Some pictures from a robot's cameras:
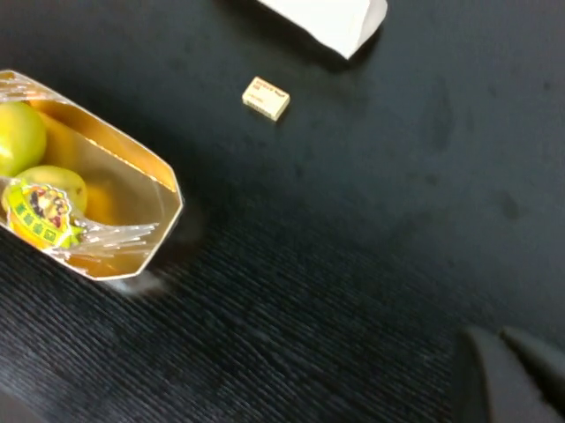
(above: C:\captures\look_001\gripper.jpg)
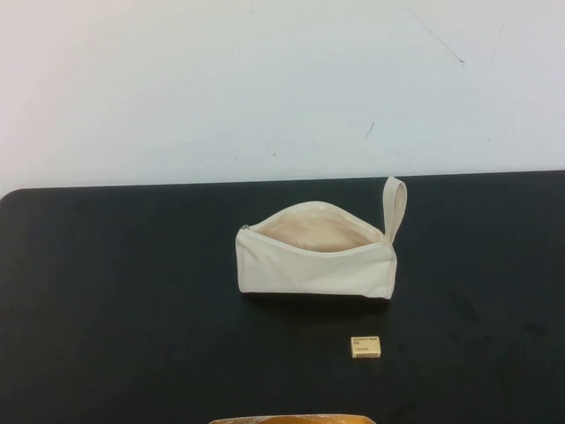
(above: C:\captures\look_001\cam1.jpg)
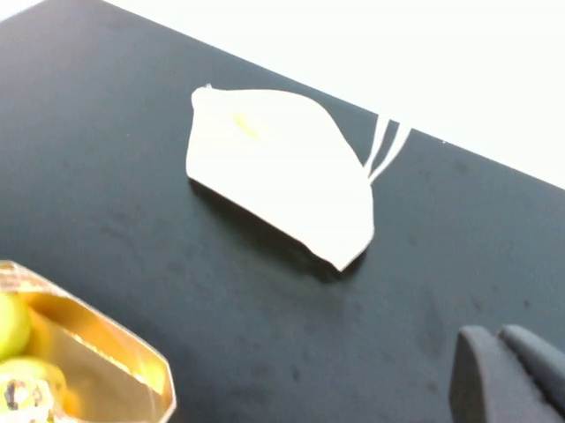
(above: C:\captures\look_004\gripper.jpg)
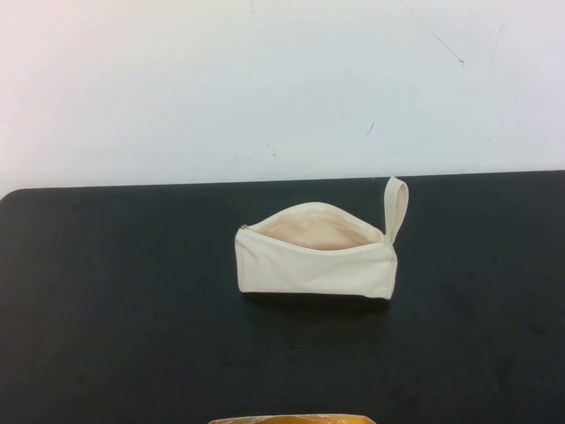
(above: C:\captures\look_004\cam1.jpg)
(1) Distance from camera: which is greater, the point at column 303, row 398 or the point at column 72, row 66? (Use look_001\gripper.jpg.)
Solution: The point at column 72, row 66
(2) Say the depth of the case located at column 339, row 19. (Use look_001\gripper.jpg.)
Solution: 16.2 inches
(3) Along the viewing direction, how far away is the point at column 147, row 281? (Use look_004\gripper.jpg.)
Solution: 16.1 inches
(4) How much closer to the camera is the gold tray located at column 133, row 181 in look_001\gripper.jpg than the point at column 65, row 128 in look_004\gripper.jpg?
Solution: 4.1 inches
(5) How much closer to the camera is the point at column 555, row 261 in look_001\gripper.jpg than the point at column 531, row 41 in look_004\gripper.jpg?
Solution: 5.1 inches
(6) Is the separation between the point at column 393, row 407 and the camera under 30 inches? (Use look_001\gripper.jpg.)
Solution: Yes
